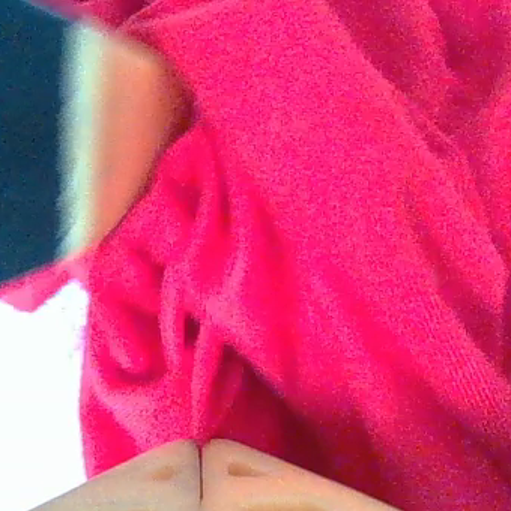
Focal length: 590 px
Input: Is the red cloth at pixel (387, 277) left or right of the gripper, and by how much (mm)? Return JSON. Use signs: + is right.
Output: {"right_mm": 29}
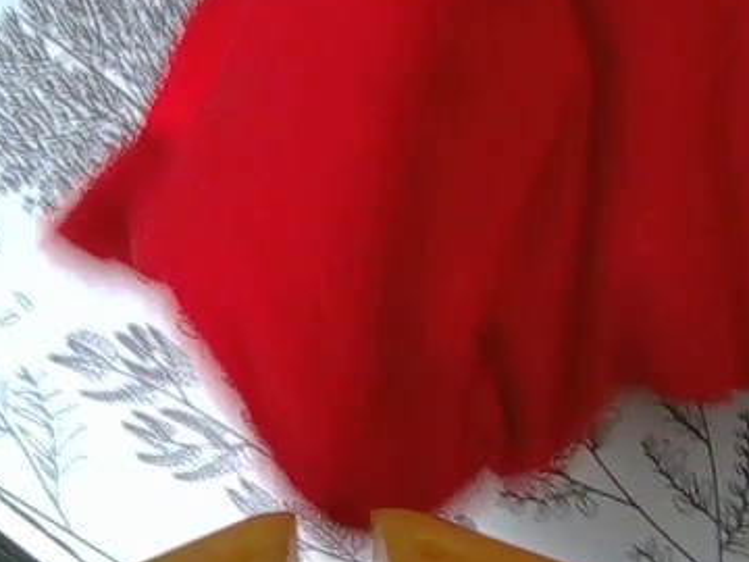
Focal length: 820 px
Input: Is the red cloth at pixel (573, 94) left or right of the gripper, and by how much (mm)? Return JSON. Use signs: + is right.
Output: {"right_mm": 44}
